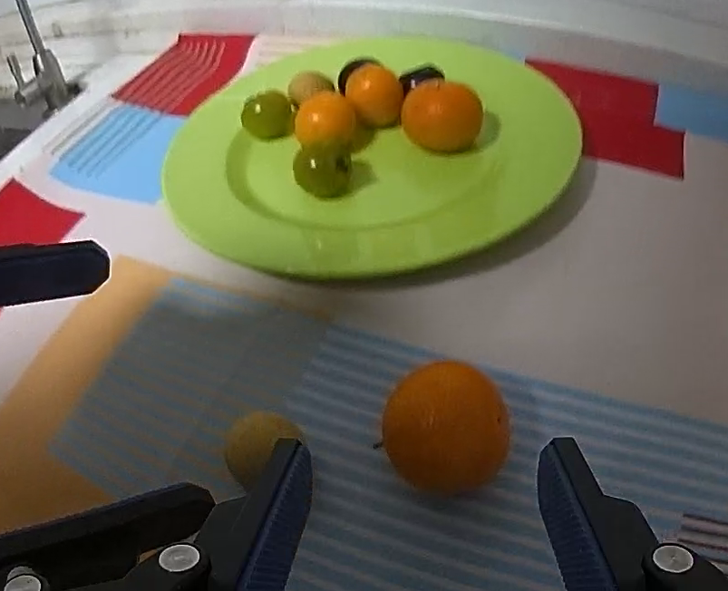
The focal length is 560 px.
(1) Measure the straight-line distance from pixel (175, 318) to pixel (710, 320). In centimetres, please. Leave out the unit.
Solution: 22.8
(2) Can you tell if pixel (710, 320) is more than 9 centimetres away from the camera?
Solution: Yes
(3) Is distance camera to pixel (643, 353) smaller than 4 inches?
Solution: No
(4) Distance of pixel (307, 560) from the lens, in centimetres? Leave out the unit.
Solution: 16.1
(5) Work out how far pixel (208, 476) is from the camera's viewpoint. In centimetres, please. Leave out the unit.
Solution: 18.4
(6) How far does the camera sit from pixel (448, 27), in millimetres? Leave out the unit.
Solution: 339
